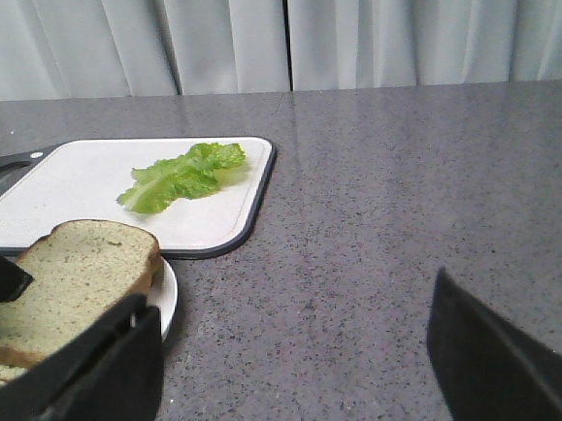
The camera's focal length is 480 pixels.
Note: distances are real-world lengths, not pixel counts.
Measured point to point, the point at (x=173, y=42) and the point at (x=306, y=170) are 36.5 cm apart.
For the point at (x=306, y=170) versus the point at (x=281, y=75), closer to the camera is the point at (x=306, y=170).
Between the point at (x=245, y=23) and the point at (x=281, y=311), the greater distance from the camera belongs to the point at (x=245, y=23).
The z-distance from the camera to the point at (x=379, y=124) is 64.9 cm.
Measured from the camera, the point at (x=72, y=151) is 64.6 cm away.
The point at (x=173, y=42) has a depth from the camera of 76.6 cm.
